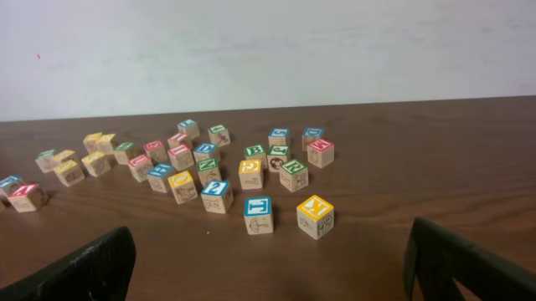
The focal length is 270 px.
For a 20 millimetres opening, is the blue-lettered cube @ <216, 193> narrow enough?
no

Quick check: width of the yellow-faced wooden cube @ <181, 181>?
29 millimetres

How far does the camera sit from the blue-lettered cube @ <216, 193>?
338 millimetres

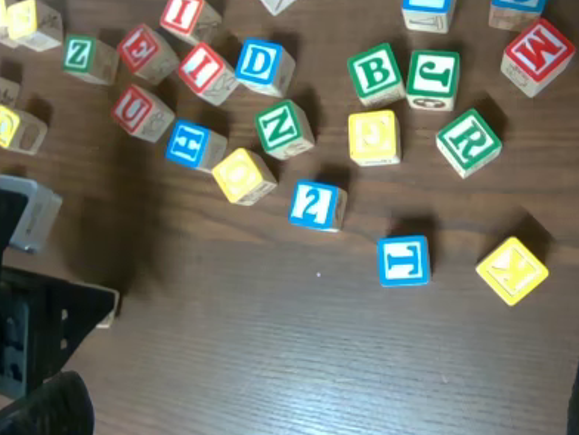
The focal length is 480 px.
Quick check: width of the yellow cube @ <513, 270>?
29 millimetres

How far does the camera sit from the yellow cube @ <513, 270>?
283 millimetres

